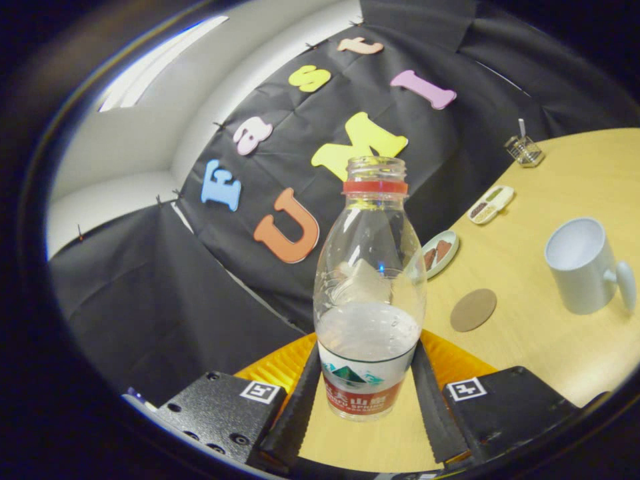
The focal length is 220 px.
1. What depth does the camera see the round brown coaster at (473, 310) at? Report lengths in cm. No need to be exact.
29 centimetres.
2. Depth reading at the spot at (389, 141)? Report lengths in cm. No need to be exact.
77 centimetres.
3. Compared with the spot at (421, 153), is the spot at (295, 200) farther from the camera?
Yes.
